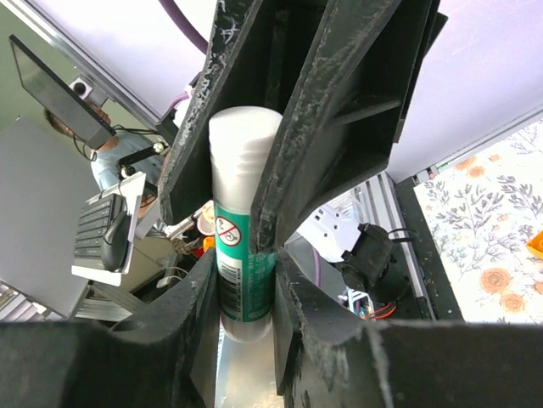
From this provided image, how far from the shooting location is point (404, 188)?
76.7cm

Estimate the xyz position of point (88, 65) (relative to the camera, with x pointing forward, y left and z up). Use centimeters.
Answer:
(69.2, 35.6, 26.9)

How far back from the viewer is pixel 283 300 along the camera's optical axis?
0.093 meters

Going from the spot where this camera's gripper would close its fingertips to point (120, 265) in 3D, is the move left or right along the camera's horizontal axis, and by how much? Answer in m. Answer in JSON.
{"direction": "left", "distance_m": 0.238}

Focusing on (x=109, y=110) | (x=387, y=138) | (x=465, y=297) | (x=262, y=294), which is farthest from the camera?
(x=109, y=110)

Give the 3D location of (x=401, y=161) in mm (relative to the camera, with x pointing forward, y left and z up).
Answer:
(818, -282, 91)

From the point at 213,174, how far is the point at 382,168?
69mm

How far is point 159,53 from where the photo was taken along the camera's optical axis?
2.252 ft

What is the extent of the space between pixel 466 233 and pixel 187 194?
23.63 inches

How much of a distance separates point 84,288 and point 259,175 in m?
2.315

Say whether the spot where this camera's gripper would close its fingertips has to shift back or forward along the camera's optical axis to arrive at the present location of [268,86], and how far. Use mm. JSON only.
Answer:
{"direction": "back", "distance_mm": 19}

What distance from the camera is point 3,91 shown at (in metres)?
2.463

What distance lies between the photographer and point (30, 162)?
7.130ft

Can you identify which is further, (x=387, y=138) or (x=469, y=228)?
(x=469, y=228)

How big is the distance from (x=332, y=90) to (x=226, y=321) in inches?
3.26

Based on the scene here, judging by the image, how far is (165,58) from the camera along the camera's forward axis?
2.271ft

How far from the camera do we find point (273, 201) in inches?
3.24

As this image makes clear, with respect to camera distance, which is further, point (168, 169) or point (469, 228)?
point (469, 228)

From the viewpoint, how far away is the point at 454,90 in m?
0.711

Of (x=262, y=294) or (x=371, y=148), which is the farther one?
(x=371, y=148)

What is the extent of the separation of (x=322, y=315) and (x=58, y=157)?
2.663m

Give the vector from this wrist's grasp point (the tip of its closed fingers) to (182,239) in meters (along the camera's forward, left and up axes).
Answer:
(1.578, 0.414, -0.148)

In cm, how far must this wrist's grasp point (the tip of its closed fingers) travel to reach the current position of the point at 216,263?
3.1

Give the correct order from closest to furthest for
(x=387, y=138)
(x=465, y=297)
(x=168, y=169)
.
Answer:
(x=168, y=169) < (x=387, y=138) < (x=465, y=297)

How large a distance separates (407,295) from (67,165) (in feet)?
7.789

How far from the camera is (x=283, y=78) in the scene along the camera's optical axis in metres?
0.140

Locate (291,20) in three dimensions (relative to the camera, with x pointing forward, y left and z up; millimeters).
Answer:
(132, -7, 65)
